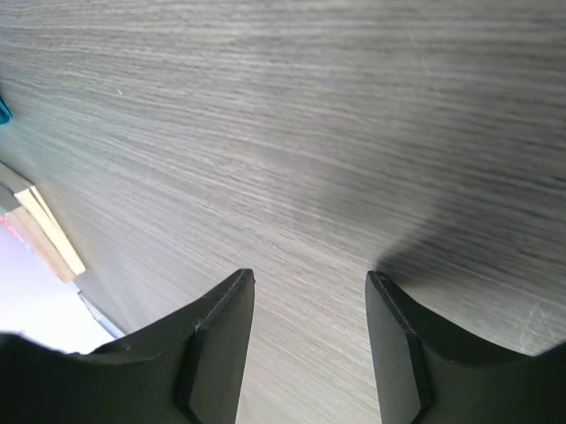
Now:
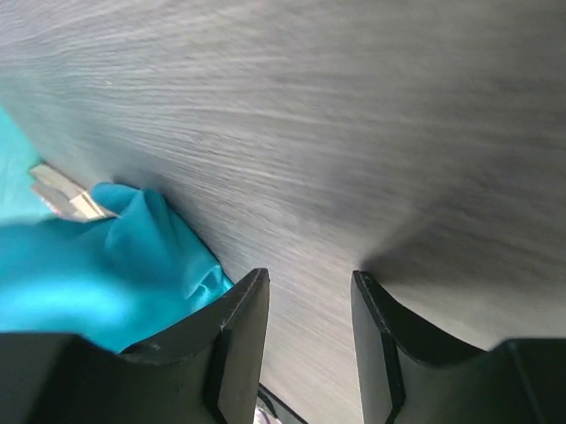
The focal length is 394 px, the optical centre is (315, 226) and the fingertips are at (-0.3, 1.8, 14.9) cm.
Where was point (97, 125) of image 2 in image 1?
[84, 127]
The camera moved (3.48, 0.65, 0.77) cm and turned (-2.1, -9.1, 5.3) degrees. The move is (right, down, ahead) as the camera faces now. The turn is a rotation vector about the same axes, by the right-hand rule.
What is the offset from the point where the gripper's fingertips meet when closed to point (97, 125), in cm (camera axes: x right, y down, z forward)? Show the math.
Match in image 1: (84, 127)
Lens distortion: small
With the camera's turn undone = (84, 127) rotated by (2.1, 9.1, -5.3) degrees = (152, 137)
Shift in x = 152 − 97 = 55 px
Pixels from centre = 152 − 315 = -163 px
Depth = (focal length × move right − pixels from centre × move ahead) / shift = (394 × 3.48 − (-163) × 0.77) / 55 = (1371.12 − (-125.51)) / 55 = 1496.63 / 55 = 27.2 cm
Right of the camera ≈ -15.2 cm
Down from the camera ≈ -7.0 cm
From the fingertips = (right, down, depth) − fingertips = (-15.2, -7.0, 27.2) − (-0.3, 1.8, 14.9) = (-14.9, -8.8, 12.3) cm
If I closed now, would that point be between the fingertips? no
